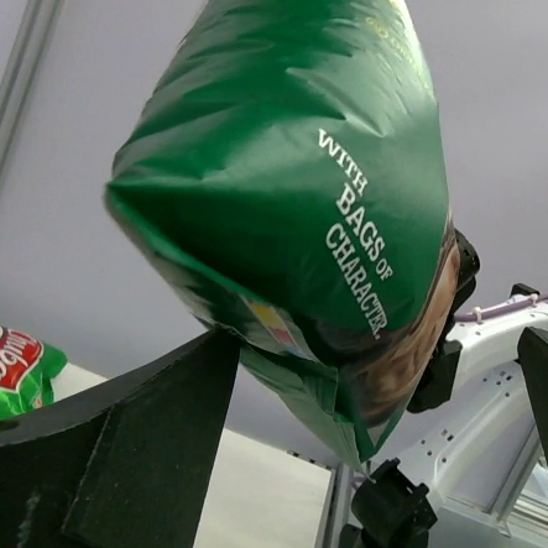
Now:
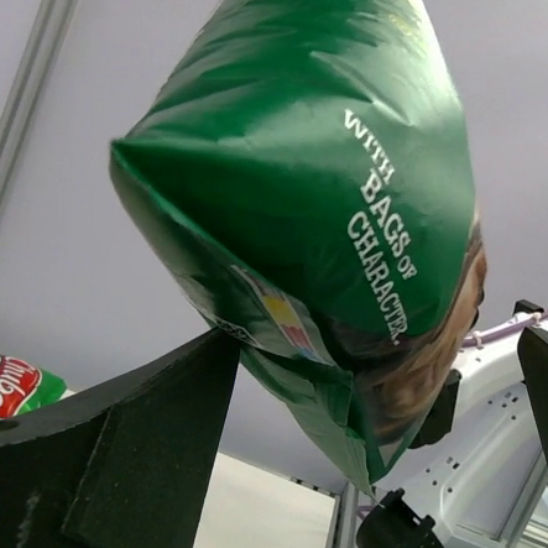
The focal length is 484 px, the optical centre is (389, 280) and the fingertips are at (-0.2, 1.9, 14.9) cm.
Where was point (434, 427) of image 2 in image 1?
[435, 392]
